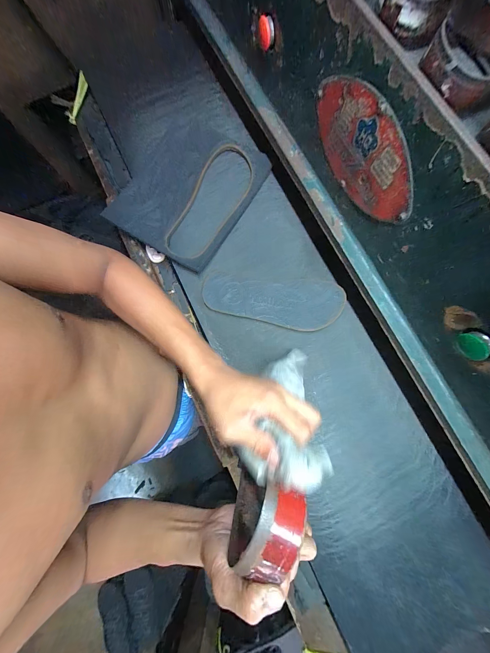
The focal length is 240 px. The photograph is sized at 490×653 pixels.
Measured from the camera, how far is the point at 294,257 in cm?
54.4

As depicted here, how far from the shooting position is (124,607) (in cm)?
79.5

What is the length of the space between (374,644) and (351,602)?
0.214ft

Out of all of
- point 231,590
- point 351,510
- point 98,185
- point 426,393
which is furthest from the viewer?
point 98,185

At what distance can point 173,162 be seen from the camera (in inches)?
23.57

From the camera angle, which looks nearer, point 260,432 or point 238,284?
point 260,432

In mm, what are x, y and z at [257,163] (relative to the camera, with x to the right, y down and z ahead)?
(30, -401, 583)

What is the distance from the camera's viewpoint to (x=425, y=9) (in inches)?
9.56

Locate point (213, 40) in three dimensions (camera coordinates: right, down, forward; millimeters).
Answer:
(-70, -637, 528)

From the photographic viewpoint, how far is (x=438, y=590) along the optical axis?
0.42 m

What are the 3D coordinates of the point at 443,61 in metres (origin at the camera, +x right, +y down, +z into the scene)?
(0.191, -0.255, 0.228)

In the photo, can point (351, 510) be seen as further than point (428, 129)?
Yes

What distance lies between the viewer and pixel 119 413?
30.8 cm

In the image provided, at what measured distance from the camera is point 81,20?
678mm

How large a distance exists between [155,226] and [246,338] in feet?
1.10

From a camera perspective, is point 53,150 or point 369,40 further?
point 53,150

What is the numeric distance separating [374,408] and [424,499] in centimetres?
18.3

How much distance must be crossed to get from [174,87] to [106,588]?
1.60 meters

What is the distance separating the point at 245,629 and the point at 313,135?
5.562 feet

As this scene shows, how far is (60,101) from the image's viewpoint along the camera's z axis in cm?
67.6

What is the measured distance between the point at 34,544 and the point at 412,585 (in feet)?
1.97

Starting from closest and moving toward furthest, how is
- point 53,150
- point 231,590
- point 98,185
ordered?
point 231,590 → point 53,150 → point 98,185

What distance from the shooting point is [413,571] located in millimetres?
427
